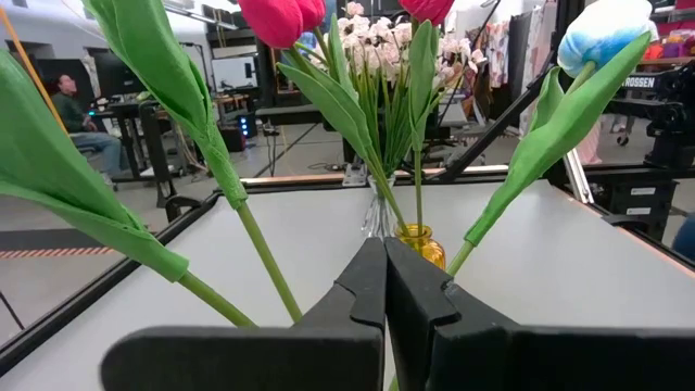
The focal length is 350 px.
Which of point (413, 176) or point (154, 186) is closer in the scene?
point (413, 176)

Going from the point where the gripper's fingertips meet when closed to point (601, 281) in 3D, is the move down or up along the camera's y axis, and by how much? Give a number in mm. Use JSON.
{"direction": "down", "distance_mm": 76}

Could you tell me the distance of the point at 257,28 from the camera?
22.4cm

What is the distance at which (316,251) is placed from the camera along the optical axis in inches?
20.43

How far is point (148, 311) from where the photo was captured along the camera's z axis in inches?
16.06

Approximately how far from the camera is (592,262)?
1.447ft

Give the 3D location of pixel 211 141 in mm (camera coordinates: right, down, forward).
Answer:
(-48, -20, 121)

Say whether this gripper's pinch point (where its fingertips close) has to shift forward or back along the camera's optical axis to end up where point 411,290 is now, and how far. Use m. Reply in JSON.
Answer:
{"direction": "back", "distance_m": 0.036}

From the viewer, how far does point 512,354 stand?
0.036 m

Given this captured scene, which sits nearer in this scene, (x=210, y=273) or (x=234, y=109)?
(x=210, y=273)

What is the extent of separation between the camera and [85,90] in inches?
176.19

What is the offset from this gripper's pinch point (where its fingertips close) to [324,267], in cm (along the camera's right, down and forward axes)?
(-4.5, 7.3, 36.5)

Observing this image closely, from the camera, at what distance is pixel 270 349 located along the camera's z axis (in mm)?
35

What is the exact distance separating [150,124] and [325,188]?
3.399 m

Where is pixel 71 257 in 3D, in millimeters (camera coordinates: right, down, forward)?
(-2041, 431, 2544)

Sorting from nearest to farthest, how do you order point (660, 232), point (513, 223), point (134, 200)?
point (513, 223) < point (660, 232) < point (134, 200)

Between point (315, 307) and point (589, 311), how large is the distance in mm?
396

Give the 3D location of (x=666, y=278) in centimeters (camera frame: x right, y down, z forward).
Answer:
(36.3, 9.1, 39.9)

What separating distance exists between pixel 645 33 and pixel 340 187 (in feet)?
2.154

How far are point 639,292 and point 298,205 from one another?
0.534 m

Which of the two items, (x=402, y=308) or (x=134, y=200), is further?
(x=134, y=200)

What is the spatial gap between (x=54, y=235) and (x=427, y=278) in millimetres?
3869

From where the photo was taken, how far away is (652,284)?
1.281 ft

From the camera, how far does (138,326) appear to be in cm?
38.2

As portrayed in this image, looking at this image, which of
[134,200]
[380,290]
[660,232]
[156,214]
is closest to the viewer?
[380,290]

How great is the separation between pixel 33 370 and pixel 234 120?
5486 mm

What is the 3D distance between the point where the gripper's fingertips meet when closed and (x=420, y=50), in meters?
0.161
